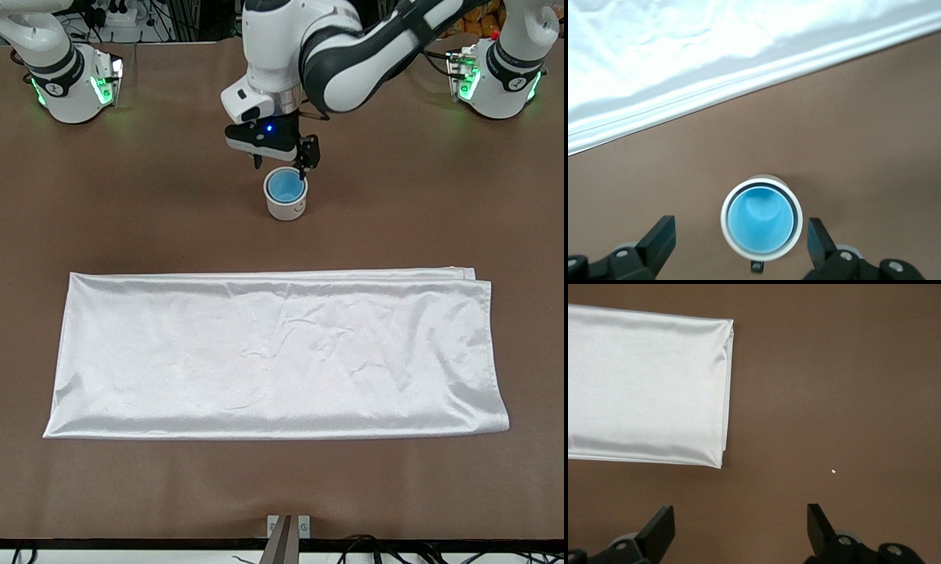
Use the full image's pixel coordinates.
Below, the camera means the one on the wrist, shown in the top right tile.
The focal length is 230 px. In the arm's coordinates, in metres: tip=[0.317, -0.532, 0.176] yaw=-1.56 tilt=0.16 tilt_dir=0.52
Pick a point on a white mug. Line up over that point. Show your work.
White mug: pixel (729, 233)
Spot straight below the gripper: (758, 189)
Offset right in the picture ≈ -0.029 m
Offset up in the picture ≈ -0.039 m
Picture right, in the arm's axes = (cos(yaw), sin(yaw)) = (cos(-1.56), sin(-1.56)) = (0.011, -1.000)
Picture up, in the arm's axes = (-sin(yaw), cos(yaw)) = (1.000, 0.011)
Move = offset right × picture right + offset up × picture up = -0.029 × (0.011, -1.000) + (-0.039) × (1.000, 0.011) = (-0.039, 0.029) m
New position = tip + move = (0.317, -0.532) + (-0.039, 0.029) = (0.278, -0.503) m
Length of the move = √((-0.039)² + 0.029²) = 0.049 m
Lined up before the move (within 0.02 m)? 0.049 ≥ 0.02, so no
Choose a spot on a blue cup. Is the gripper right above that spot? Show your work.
Blue cup: pixel (760, 223)
Spot straight below the gripper: (758, 189)
Offset right in the picture ≈ 0.002 m
Offset up in the picture ≈ -0.047 m
Picture right, in the arm's axes = (cos(yaw), sin(yaw)) = (cos(-1.56), sin(-1.56)) = (0.011, -1.000)
Picture up, in the arm's axes = (-sin(yaw), cos(yaw)) = (1.000, 0.011)
Move = offset right × picture right + offset up × picture up = 0.002 × (0.011, -1.000) + (-0.047) × (1.000, 0.011) = (-0.047, -0.003) m
New position = tip + move = (0.317, -0.532) + (-0.047, -0.003) = (0.270, -0.535) m
Length of the move = √((-0.047)² + (-0.003)²) = 0.047 m
Lined up (within 0.02 m)? 0.047 ≥ 0.02, so no
